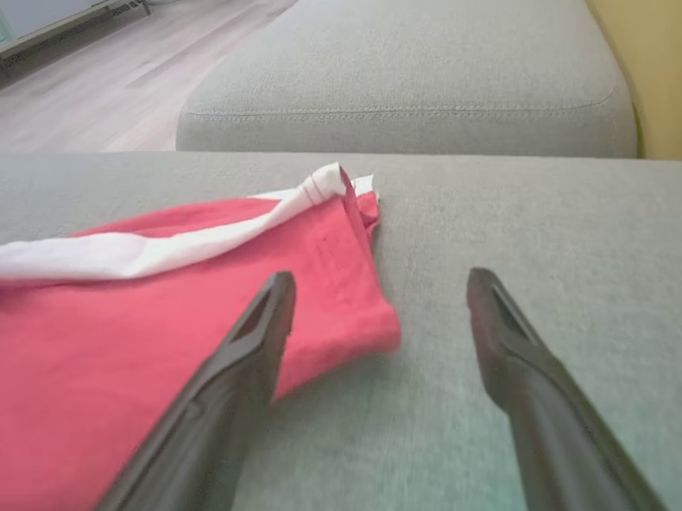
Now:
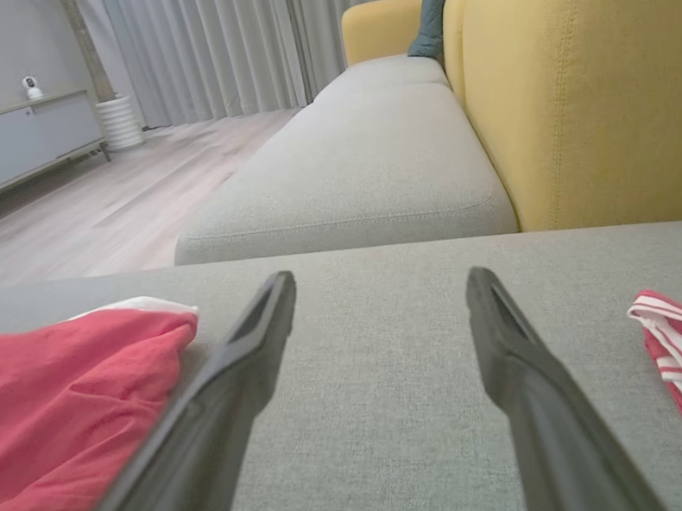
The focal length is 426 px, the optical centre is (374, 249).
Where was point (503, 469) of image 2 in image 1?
out of view
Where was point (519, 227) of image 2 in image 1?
[640, 148]
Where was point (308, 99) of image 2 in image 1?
out of view
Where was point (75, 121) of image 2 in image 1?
out of view
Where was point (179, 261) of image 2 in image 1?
[180, 144]
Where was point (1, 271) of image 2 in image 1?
[30, 129]
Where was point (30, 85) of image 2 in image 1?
out of view
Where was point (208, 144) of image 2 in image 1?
[254, 1]
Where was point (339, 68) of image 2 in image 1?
out of view
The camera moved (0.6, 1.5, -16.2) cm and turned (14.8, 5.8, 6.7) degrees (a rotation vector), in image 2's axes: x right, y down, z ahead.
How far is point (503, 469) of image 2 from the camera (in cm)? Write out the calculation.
Same point in image 1: out of view, so can't triangulate
Estimated depth: about 21.8 cm
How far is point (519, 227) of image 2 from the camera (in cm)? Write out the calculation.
Same point in image 1: (640, 148)
Lens distortion: small
With the camera's turn undone = (640, 148) rotated by (-14.8, -5.8, -6.7) degrees = (570, 237)
Disparity in x = 570 - 519 = 51 px
Pixels from centre = 570 - 374 = 196 px
Depth = (focal length * move right - pixels from centre * move ahead) / disparity = (426 * 0.6 - 196 * (-16.2)) / 51 = (255.6 - (-3175.2)) / 51 = 3430.8 / 51 = 67.3 cm
